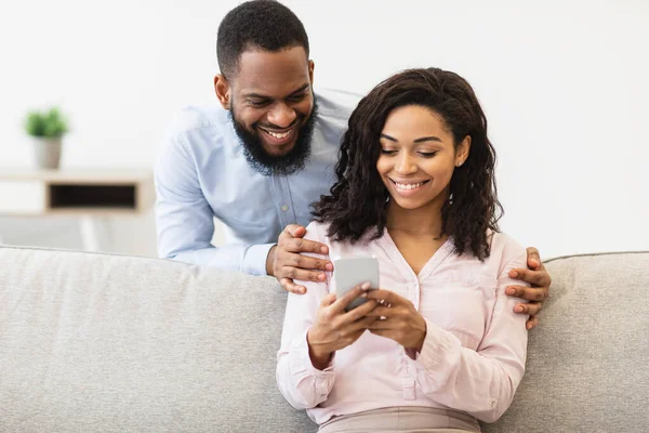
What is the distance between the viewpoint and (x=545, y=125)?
3467mm

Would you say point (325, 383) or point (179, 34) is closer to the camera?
point (325, 383)

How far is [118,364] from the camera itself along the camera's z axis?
1.71 metres

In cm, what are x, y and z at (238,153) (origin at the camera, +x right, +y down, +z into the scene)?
(-23, -17, 218)

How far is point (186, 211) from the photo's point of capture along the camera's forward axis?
2191mm

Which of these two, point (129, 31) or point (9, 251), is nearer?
point (9, 251)

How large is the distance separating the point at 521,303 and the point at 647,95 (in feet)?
6.99

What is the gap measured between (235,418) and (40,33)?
2796mm

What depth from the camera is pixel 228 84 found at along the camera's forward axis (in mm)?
2055

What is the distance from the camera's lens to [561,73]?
3432 mm

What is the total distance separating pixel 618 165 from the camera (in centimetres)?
346

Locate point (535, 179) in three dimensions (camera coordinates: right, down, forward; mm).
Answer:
(904, -160, 3510)

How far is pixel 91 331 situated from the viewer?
174cm

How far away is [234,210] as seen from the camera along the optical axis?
7.34 feet

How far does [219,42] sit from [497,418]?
1142 mm

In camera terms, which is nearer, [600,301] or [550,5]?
[600,301]

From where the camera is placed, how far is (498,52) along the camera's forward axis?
3.45 m

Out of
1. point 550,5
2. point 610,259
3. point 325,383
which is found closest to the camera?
point 325,383

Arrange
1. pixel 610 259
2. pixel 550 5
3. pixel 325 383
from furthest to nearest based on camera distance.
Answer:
pixel 550 5 → pixel 610 259 → pixel 325 383

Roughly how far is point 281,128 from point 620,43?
6.62ft

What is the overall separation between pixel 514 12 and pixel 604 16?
1.20ft

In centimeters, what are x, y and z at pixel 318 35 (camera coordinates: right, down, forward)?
(-3, -78, 354)

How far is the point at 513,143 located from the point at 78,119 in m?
2.01
